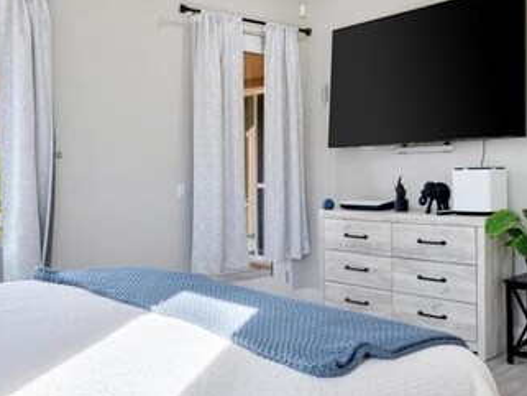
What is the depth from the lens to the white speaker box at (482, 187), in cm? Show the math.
Opposite edges: (450, 190), (508, 190)
Physical size parallel to the image plane ≈ 35.5 cm
Size in pixels = 508 - 450 = 58 px
Focal length ≈ 600 px
Depth = focal length × physical size / size in pixels = 600 × 35.5 / 58 = 367.2 cm
